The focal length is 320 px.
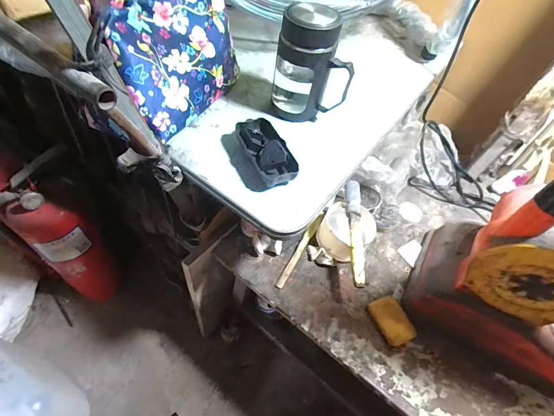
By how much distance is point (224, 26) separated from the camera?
45.8cm

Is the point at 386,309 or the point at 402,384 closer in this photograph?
the point at 402,384

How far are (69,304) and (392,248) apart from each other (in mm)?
817

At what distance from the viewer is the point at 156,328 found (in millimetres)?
836

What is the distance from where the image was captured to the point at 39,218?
55.1cm

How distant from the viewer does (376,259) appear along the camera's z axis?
0.59 m

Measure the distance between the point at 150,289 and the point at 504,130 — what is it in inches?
35.91

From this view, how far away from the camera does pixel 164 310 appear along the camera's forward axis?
0.86m

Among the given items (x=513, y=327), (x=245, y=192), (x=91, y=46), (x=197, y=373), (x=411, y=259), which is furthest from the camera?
(x=197, y=373)

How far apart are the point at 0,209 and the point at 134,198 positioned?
0.745 ft

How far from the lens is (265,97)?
1.662 ft

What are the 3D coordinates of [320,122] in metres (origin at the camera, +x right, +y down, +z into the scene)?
(0.066, -0.132, 0.501)

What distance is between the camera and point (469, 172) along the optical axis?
2.285ft

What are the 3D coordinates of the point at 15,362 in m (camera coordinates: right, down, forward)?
(-0.442, 0.261, 0.505)

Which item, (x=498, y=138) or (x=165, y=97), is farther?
(x=498, y=138)

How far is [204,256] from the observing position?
0.54 m

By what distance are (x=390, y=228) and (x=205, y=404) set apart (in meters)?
0.58

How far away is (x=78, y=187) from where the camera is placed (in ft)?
2.57

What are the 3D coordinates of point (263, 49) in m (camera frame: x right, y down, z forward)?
(-0.028, -0.305, 0.614)

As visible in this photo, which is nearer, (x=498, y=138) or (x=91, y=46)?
(x=91, y=46)

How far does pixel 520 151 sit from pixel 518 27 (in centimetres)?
23.4

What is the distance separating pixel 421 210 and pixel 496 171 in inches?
8.52

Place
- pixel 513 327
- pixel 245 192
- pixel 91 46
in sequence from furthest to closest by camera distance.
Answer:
pixel 513 327, pixel 245 192, pixel 91 46
